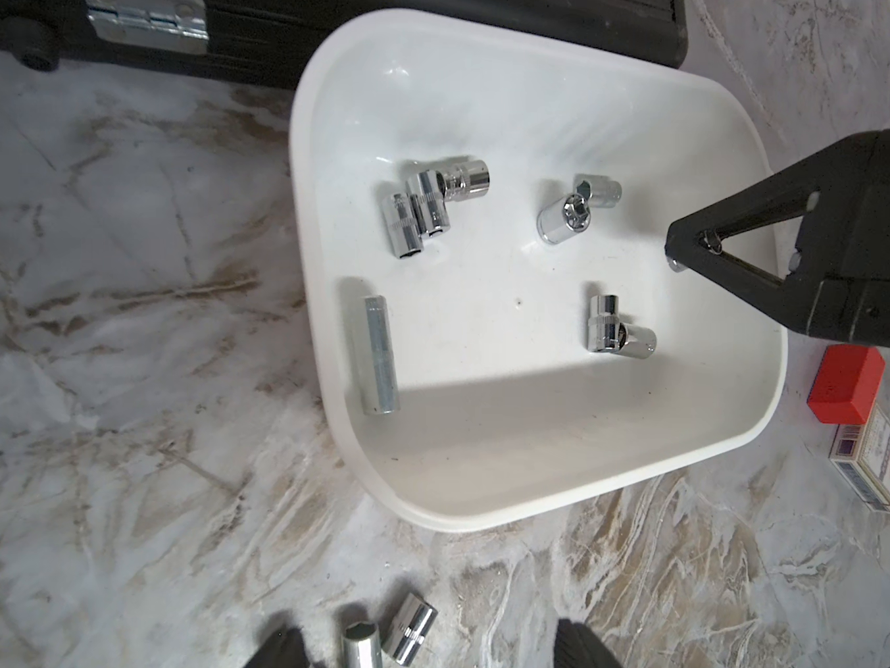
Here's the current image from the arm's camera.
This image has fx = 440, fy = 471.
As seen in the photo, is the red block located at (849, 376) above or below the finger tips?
The red block located at (849, 376) appears above the finger tips in the photo.
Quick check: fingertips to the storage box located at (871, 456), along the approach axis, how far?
Estimated 24 centimeters.
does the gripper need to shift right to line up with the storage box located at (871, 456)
yes
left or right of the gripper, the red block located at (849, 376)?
Should be right.
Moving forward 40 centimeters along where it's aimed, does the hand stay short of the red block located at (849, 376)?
no
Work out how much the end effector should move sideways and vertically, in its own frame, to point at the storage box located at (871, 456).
Move the gripper 36 centimeters right and 12 centimeters down.
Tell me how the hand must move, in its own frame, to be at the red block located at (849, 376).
Using the gripper's own axes, the move from the fingertips to the red block located at (849, 376) is 32 centimeters right, 5 centimeters down and 25 centimeters forward.
